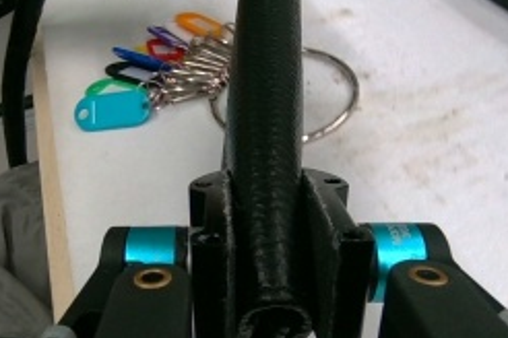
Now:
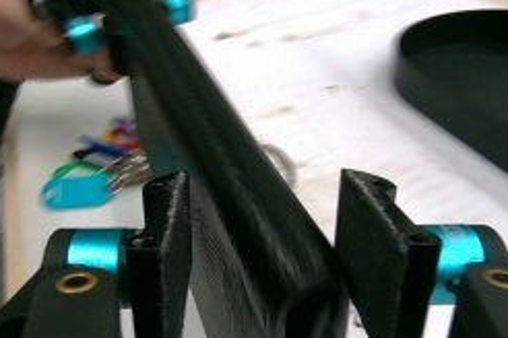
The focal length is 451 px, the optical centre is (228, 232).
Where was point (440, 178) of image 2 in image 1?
out of view
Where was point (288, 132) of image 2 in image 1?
[349, 38]
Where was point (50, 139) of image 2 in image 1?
[81, 47]
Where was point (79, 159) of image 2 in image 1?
[114, 74]
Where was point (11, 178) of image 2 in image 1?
[41, 99]
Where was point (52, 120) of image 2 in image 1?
[82, 33]
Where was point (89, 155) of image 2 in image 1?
[125, 70]
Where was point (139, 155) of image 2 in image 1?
[182, 69]
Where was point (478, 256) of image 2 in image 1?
on the gripper
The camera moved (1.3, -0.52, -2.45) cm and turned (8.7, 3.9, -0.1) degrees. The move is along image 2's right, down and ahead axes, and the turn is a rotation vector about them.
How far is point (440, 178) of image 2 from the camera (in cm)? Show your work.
In image 1: out of view, so can't triangulate
Depth ≈ 27.7 cm
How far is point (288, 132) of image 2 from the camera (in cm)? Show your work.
In image 1: (349, 38)
Lens distortion: small
Corrected for the turn = (349, 38) rotated by (-8.7, -3.9, 0.1) degrees = (312, 117)
Parallax in x = 312 − 288 = 24 px
Pixels from centre = 312 − 228 = 84 px
Depth = (focal length × move right − pixels from centre × move ahead) / parallax = (451 × 1.3 − 84 × (-2.45)) / 24 = (586.3 − (-205.8)) / 24 = 792.1 / 24 = 33.0 cm
